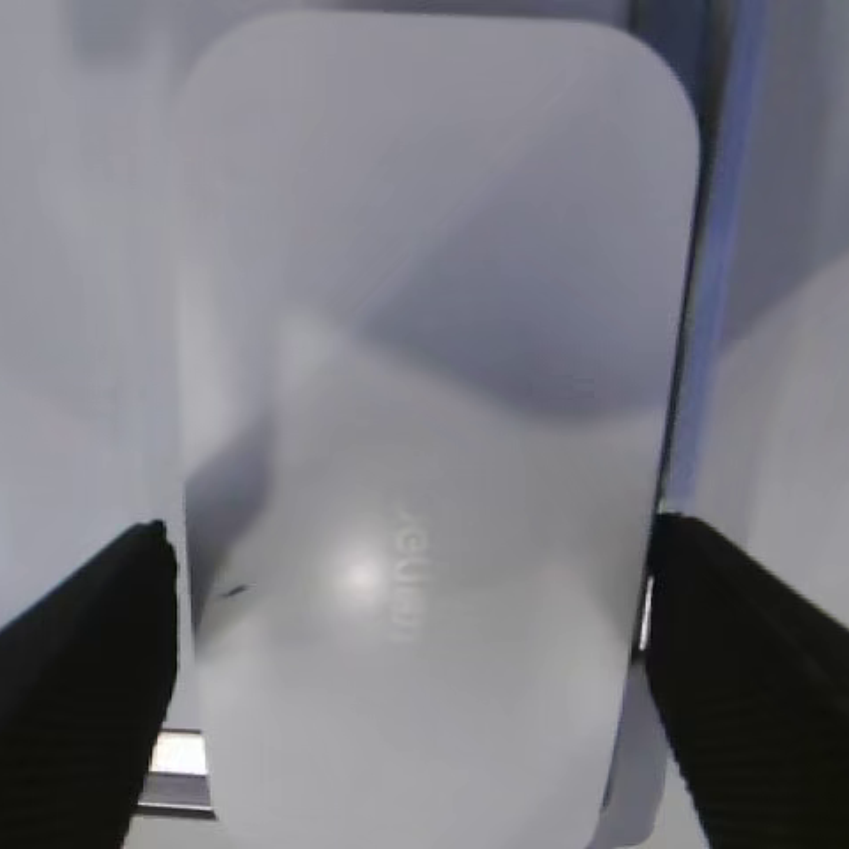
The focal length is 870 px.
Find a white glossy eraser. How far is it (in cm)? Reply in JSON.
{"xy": [430, 409], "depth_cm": 11.0}
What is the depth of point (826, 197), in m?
0.141
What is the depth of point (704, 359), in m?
0.152
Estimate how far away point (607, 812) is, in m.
0.167
